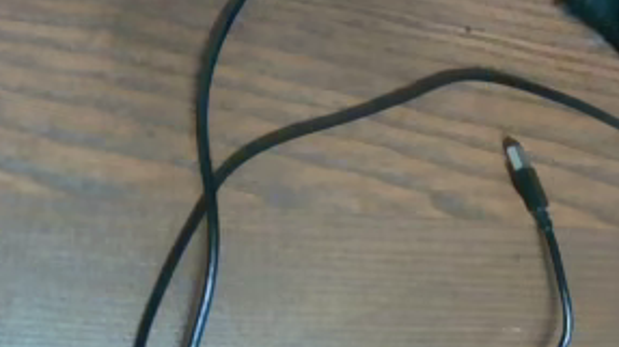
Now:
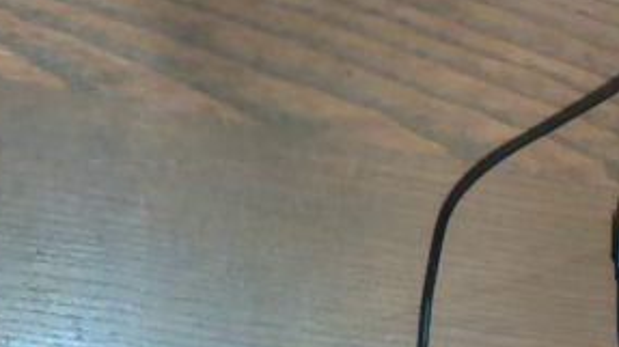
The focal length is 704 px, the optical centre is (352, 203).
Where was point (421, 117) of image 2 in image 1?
[232, 169]
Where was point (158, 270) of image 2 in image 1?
out of view
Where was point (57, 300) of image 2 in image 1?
out of view
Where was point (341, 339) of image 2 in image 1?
out of view
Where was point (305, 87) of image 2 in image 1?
[105, 152]
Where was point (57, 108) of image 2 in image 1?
out of view
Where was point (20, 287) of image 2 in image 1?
out of view
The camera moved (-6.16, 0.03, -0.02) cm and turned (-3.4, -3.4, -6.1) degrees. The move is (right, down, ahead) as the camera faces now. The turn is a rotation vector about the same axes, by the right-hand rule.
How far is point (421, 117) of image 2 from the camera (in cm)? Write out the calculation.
Same point in image 1: (232, 169)
Lens distortion: small
With the camera's turn undone = (232, 169) rotated by (3.4, 3.4, 6.1) degrees = (281, 117)
Disparity in x = 281 - 421 = -140 px
Pixels from centre = 281 - 352 = -71 px
Depth = (focal length · move right - pixels from centre · move ahead) / disparity = (704 · (-6.16) - (-71) · (-0.02)) / (-140) = (-4336.64 - 1.42) / (-140) = -4338.06 / (-140) = 31.0 cm
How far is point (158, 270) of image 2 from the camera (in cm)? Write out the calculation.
Same point in image 1: out of view, so can't triangulate
Estimated depth ≈ 28.4 cm
